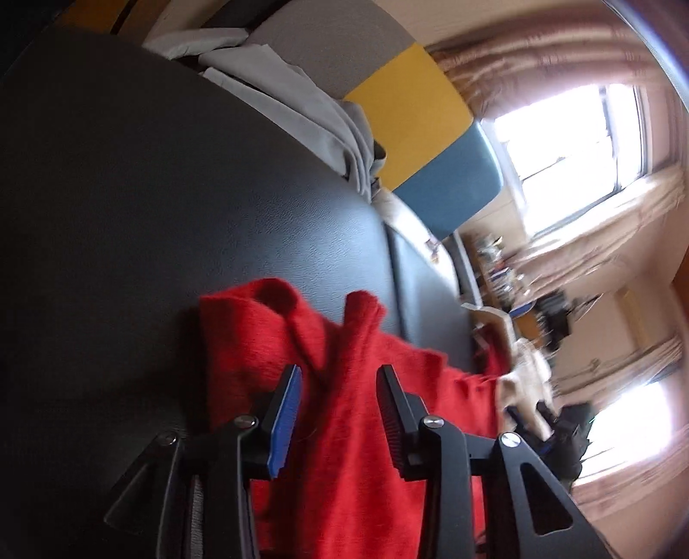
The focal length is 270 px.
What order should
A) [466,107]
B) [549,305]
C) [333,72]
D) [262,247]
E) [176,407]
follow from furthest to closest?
[549,305] > [466,107] > [333,72] > [262,247] > [176,407]

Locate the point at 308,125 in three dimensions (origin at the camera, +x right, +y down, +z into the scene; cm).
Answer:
(-6.8, -38.4, 48.9)

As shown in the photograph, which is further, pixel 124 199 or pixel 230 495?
pixel 124 199

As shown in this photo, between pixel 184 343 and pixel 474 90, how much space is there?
1.171 metres

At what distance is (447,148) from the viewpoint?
802mm

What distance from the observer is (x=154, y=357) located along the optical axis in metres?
0.114

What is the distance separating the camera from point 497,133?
96.7 cm

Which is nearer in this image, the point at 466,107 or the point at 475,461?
the point at 475,461

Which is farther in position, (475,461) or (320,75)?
(320,75)

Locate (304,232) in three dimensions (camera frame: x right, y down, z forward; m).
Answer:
(-0.034, -0.067, 0.256)

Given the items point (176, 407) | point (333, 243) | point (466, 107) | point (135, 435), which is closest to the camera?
point (135, 435)

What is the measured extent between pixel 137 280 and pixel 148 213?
5.1 centimetres

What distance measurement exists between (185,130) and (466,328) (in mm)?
645

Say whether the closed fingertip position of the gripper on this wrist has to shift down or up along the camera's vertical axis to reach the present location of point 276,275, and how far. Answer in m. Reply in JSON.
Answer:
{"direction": "up", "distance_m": 0.055}

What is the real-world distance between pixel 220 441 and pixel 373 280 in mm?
276

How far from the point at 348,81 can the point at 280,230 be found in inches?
28.15

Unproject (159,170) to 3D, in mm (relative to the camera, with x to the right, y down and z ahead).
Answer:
(-137, -99, 151)

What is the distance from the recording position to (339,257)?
28.6 cm

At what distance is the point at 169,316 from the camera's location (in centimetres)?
13.0

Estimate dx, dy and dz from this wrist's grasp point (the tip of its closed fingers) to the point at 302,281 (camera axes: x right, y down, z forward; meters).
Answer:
(-0.031, -0.051, 0.096)

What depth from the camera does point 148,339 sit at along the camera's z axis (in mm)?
115

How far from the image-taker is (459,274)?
1.024m

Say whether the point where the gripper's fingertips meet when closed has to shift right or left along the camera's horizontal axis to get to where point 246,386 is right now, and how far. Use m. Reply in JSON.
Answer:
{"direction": "left", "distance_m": 0.044}

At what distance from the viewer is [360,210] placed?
1.236ft

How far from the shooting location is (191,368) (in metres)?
0.129

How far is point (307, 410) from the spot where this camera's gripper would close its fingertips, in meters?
0.030

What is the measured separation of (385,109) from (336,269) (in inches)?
28.66
